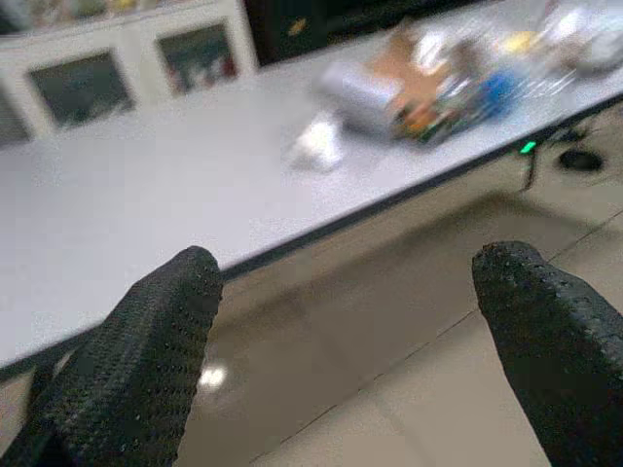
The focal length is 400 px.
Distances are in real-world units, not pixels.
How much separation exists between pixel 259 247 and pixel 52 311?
166mm

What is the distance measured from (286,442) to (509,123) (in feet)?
2.523

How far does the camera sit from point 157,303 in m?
0.070

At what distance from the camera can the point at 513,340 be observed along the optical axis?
0.267 ft

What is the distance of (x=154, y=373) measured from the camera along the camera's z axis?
0.209 ft

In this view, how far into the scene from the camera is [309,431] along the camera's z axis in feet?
2.844

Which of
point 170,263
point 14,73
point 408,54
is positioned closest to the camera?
point 170,263

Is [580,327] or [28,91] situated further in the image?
[28,91]

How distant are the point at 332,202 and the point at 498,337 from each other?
281mm

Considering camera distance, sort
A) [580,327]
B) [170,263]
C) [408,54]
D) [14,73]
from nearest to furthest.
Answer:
[580,327] < [170,263] < [408,54] < [14,73]

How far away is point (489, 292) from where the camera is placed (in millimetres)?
91

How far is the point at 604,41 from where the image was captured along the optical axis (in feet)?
1.568

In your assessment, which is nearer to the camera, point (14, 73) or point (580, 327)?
point (580, 327)

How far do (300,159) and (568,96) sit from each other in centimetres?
34.1

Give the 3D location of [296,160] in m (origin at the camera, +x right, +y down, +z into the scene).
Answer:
(-0.018, -0.082, 0.428)

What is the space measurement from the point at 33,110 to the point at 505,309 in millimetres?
1271

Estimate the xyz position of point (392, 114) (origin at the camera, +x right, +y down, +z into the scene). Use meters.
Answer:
(0.082, -0.125, 0.403)

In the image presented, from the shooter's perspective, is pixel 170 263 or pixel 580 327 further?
pixel 170 263

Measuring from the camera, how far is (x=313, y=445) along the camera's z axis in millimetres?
841

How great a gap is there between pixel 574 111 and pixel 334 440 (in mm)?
748

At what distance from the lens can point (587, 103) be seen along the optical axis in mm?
454

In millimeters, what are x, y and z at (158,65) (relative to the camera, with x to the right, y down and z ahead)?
(-447, -493, 1133)

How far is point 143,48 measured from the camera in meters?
1.092
